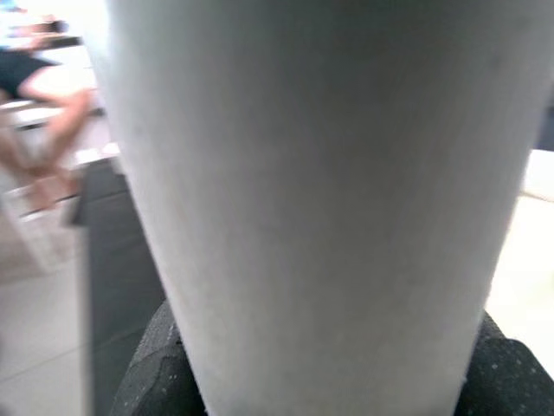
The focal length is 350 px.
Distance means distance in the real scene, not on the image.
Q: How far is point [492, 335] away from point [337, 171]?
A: 0.049 metres
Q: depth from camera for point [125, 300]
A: 0.276 metres
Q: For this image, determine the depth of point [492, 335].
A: 0.066 metres
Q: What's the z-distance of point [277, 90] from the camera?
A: 0.040 metres
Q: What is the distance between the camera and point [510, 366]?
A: 0.061 metres
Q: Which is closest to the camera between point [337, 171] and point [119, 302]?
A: Point [337, 171]
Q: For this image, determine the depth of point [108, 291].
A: 0.288 metres
